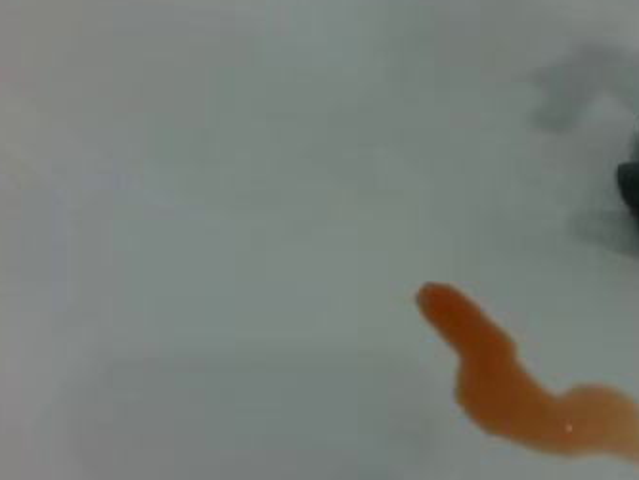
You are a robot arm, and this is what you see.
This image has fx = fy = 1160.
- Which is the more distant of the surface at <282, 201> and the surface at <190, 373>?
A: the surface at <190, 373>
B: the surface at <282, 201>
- B
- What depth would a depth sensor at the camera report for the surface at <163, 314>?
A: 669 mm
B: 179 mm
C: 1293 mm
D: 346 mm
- D
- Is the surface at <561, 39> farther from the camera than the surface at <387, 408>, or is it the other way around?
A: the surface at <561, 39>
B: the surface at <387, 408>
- A
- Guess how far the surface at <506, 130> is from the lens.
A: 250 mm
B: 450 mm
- B
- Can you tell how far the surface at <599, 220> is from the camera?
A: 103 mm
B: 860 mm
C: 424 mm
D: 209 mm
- C
